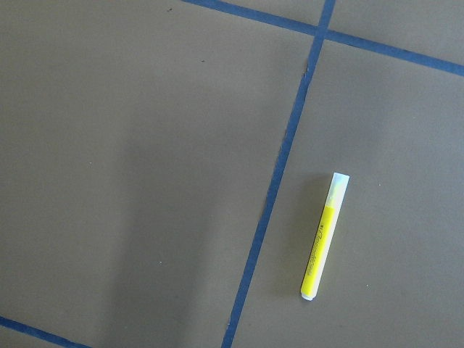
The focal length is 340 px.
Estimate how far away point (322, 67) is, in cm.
34.5
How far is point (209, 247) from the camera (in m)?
0.356
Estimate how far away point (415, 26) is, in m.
0.339
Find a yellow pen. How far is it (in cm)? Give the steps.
Position in the image: (325, 235)
Edges: (306, 299), (341, 174)
Span in the image = sqrt((341 - 306)**2 + (299 - 174)**2) = 130 px
Real span ~ 13.2 cm
Depth = focal length * real span / span in the image = 340 * 13.2 / 130 = 34.5 cm
